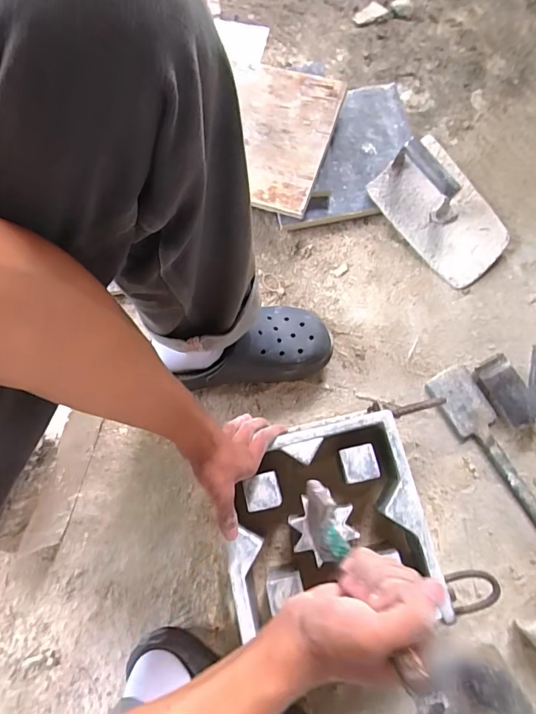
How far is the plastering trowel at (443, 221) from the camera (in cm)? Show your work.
Opposite edges: (394, 158), (486, 271)
Physical span ≈ 22.8 cm
Apparent span = √((486 - 394)² + (271 - 158)²) = 146 px
Focal length ≈ 430 px
Distance from the camera = focal length × physical span / apparent span = 430 × 22.8 / 146 = 67.2 cm
